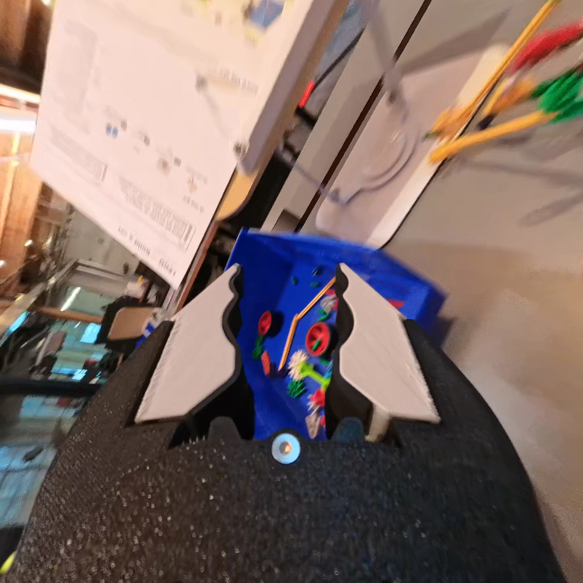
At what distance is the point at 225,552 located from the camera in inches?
1.52

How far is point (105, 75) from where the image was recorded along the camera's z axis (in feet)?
0.854

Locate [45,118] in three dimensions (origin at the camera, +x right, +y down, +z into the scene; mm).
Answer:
(-302, -212, 300)

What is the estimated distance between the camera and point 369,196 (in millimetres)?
321

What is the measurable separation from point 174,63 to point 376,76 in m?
0.325

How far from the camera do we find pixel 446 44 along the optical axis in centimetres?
29.6

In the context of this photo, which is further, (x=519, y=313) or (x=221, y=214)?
(x=221, y=214)

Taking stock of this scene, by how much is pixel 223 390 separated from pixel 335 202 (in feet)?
1.092

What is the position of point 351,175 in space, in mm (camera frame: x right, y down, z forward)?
(89, -171, 362)

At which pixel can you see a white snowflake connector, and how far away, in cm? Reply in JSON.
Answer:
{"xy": [298, 362], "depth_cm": 32.4}

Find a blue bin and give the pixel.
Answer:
[362, 262]

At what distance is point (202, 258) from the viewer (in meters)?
1.676

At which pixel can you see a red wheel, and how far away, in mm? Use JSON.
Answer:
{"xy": [317, 339], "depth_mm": 308}

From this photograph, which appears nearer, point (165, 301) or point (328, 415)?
point (328, 415)

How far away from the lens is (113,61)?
0.835 feet

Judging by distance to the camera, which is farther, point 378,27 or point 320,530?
point 378,27

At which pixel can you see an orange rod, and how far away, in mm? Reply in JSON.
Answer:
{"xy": [294, 327], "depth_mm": 361}

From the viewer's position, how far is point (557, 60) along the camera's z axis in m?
0.197

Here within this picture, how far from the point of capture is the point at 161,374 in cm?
7.1

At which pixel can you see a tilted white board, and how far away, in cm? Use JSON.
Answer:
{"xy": [141, 110], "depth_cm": 25.4}

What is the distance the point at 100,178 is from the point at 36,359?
2.108 m

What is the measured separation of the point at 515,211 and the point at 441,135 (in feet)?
0.355
